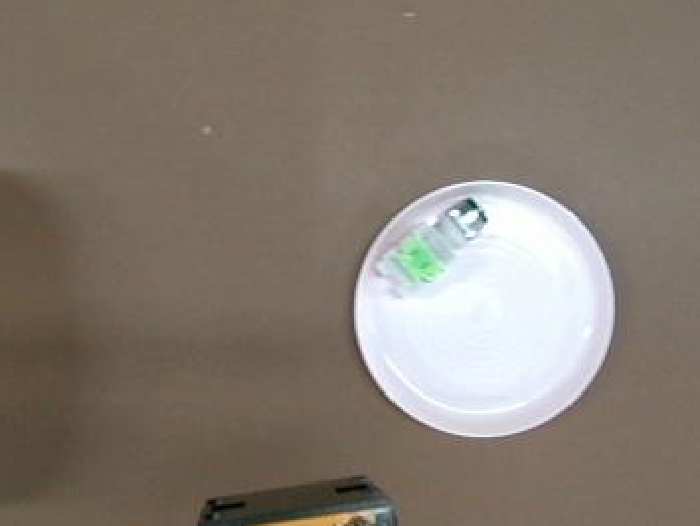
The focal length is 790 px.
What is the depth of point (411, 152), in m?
0.572
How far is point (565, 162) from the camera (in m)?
0.568
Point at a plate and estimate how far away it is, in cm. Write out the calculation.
Pixel: (496, 344)
Opposite edges: (355, 309), (614, 309)
Size in pixels = 614 - 355 = 259 px
Actual size: about 18.8 cm
Distance = focal length * actual size / size in pixels = 790 * 18.8 / 259 = 57.3 cm
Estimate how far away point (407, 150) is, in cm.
57.2
